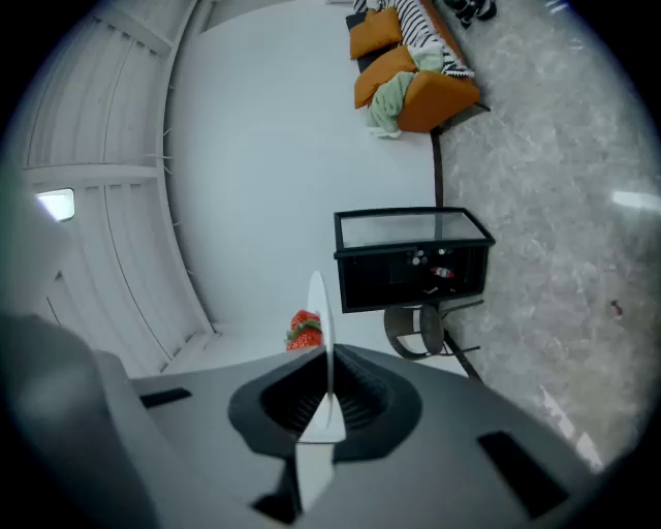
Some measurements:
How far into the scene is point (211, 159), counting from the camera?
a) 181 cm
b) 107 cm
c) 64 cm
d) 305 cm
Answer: b)
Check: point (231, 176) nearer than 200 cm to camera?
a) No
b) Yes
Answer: b)
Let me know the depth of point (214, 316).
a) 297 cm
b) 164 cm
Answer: b)
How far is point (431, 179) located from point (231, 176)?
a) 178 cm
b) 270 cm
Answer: a)
